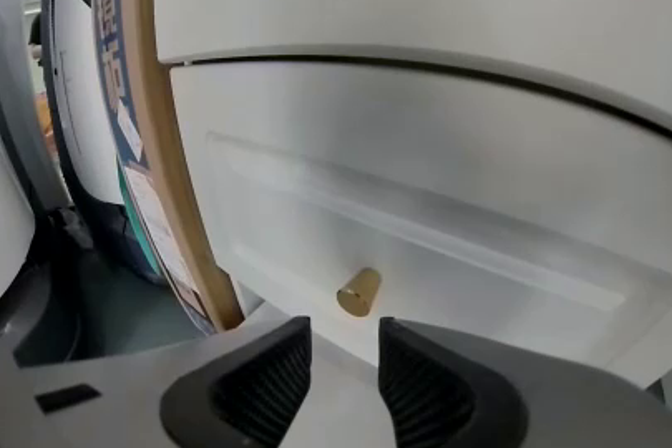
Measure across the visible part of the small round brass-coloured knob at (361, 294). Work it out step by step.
Actual span: about 2.8 cm
Endpoints: (344, 311), (381, 275)
Span in pixels = sqrt((381 - 344)^2 + (311 - 275)^2) = 52 px
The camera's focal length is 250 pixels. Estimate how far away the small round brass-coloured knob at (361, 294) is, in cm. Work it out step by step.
Distance from the camera = focal length * actual span / span in pixels = 250 * 2.8 / 52 = 13.5 cm
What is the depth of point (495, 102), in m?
0.071
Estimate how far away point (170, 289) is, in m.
0.562
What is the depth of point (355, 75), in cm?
9.3
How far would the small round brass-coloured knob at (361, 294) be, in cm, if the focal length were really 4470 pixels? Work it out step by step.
Distance from the camera = focal length * actual span / span in pixels = 4470 * 2.8 / 52 = 240.7 cm
